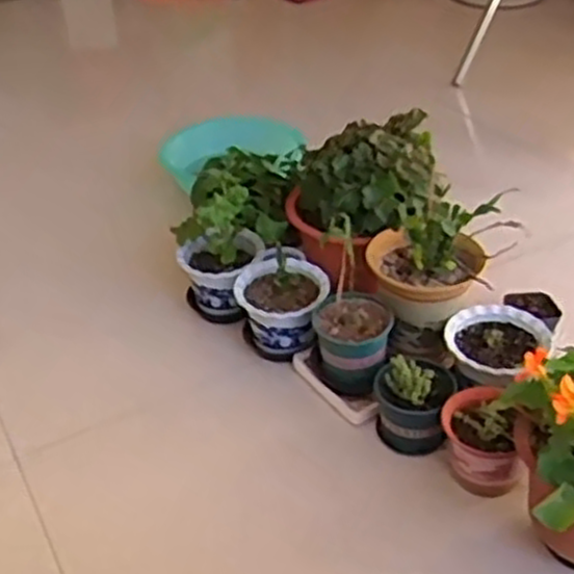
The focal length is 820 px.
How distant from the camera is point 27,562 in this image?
1307 millimetres

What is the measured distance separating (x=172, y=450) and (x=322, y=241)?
0.51 meters

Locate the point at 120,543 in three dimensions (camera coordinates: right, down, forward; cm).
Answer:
(-27.5, 42.3, 133.7)

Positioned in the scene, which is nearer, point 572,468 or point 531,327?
point 572,468

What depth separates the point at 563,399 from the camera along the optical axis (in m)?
1.08

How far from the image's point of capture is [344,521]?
138.8cm

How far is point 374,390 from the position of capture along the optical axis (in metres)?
1.46

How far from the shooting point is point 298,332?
1607mm

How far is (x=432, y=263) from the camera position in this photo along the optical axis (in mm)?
1529

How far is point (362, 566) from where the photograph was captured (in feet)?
4.34

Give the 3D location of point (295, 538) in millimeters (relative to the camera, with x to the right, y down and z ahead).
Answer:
(15, 419, 1354)

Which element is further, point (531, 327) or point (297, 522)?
point (531, 327)

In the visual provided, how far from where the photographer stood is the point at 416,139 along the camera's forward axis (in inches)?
67.91

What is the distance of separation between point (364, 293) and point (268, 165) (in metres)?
0.60

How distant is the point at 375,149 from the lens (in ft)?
5.41

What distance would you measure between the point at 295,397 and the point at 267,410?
0.06 metres

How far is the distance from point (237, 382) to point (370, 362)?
0.32 meters

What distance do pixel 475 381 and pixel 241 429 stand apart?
0.45m

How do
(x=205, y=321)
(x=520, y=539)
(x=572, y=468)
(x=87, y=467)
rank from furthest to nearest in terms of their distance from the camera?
(x=205, y=321)
(x=87, y=467)
(x=520, y=539)
(x=572, y=468)

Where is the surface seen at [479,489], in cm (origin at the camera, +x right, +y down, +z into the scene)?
(32.5, 34.1, 137.2)

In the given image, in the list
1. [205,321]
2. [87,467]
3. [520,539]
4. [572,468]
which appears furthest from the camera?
[205,321]

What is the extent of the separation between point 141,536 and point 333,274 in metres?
0.64
